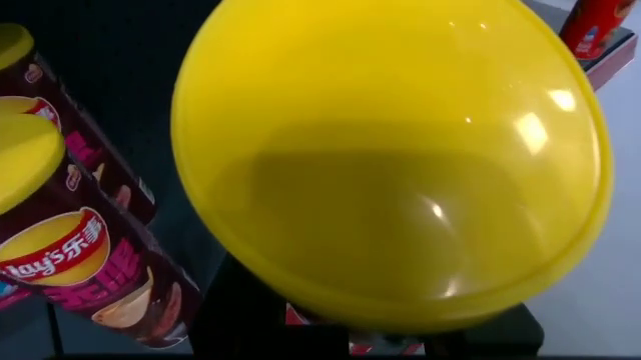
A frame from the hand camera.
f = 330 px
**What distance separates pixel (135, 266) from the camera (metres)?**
0.206 metres

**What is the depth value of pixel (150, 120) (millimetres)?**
427 millimetres

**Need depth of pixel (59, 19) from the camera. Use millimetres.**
323 millimetres

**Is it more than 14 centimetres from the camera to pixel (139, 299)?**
yes

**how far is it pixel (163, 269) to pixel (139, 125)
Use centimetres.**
26.2 centimetres

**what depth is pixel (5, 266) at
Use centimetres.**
15.3 centimetres

